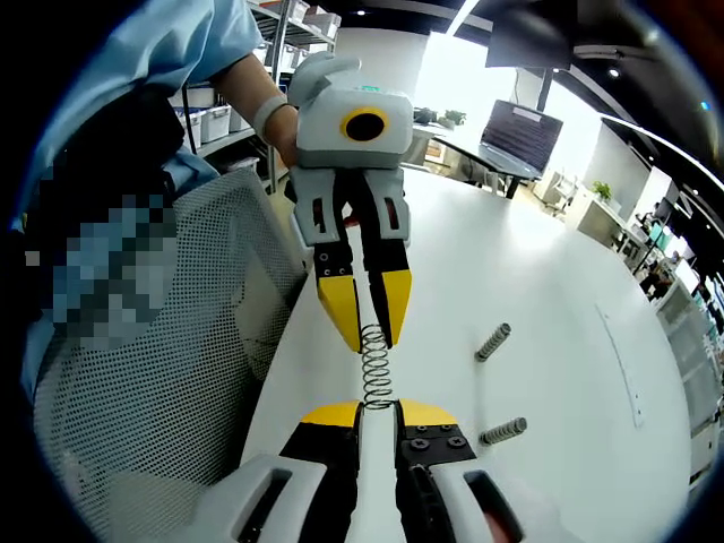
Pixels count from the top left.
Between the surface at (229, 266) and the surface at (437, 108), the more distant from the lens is the surface at (437, 108).
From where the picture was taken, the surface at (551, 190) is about three hundred ten centimetres away.
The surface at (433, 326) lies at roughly twenty-seven centimetres from the camera.
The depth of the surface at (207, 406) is seventeen centimetres.
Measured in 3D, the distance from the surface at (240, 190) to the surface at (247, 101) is eleven centimetres.
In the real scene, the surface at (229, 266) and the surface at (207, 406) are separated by fifteen centimetres, point to point.
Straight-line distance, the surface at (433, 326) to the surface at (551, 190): four hundred fifty-three centimetres.
